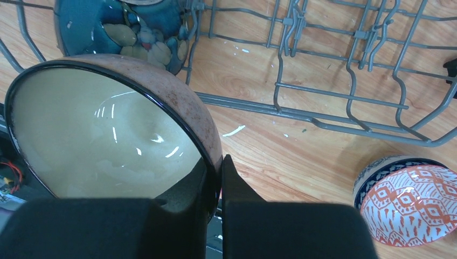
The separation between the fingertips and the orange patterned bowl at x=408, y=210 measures 0.316 meters.
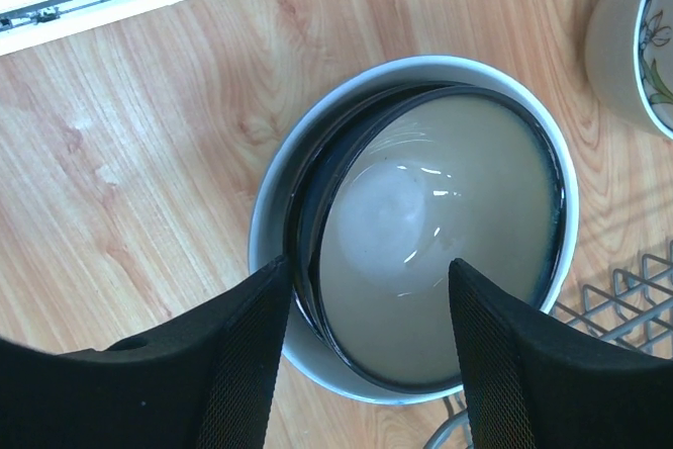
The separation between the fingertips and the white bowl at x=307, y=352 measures 0.057 meters.
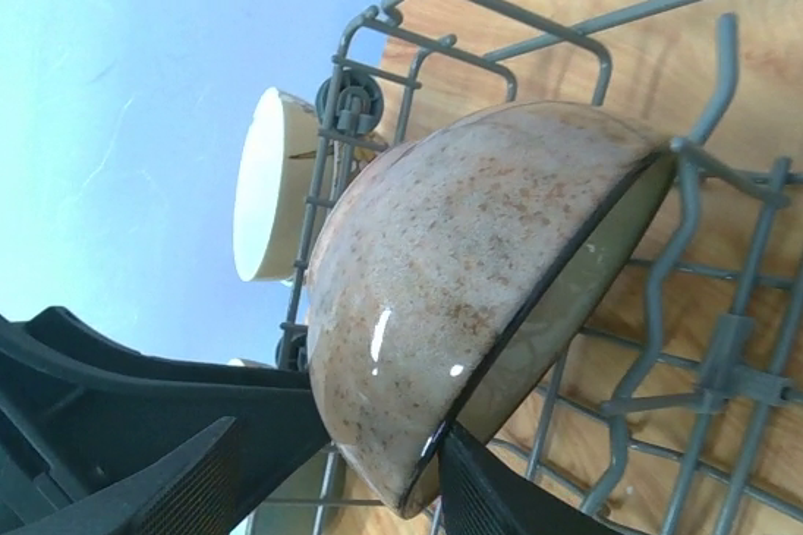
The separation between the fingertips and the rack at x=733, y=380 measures 0.118 meters.
